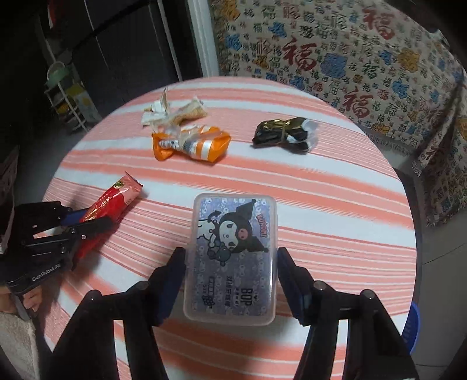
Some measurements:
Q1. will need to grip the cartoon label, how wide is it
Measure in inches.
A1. Around 1.8 inches.

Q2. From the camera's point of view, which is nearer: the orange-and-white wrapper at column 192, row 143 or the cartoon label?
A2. The cartoon label.

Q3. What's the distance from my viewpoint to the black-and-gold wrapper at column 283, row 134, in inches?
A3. Around 7.7 inches.

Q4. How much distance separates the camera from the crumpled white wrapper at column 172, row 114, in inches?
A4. Around 8.9 inches.

